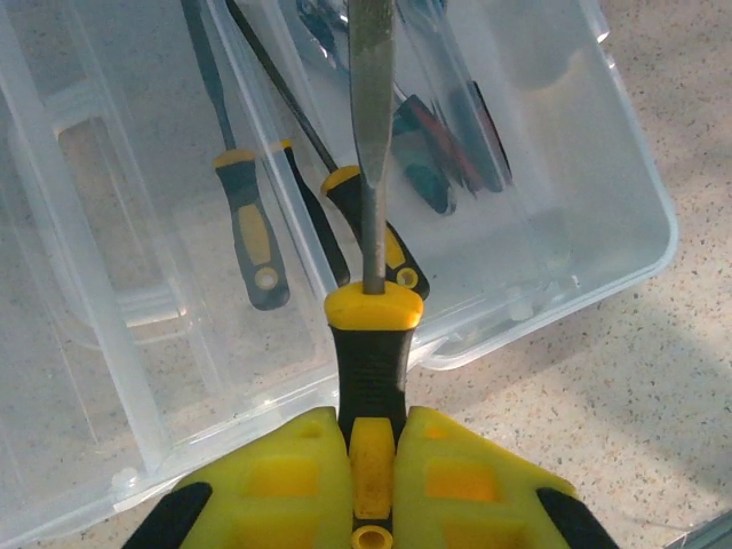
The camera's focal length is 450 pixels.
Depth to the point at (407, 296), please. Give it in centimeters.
7.7 cm

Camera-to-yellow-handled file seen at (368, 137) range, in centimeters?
7.0 cm

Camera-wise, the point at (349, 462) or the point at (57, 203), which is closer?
The point at (349, 462)

